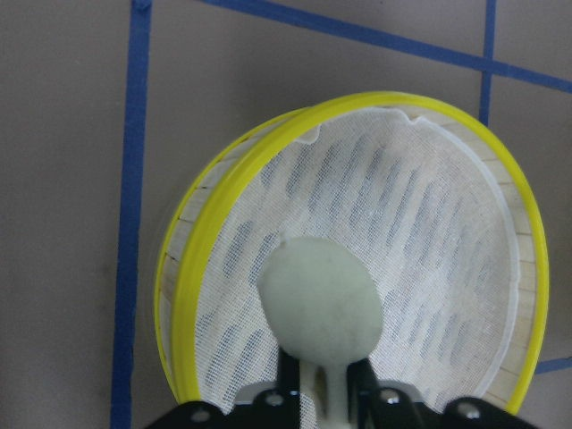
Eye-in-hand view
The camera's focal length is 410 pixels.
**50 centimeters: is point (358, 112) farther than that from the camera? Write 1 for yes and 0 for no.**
0

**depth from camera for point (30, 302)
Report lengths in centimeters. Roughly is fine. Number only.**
19

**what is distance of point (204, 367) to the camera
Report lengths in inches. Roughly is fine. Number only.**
8

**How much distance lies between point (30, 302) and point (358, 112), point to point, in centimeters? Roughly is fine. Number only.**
19

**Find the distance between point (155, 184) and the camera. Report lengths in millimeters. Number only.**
215

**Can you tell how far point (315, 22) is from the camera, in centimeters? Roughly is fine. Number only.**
25

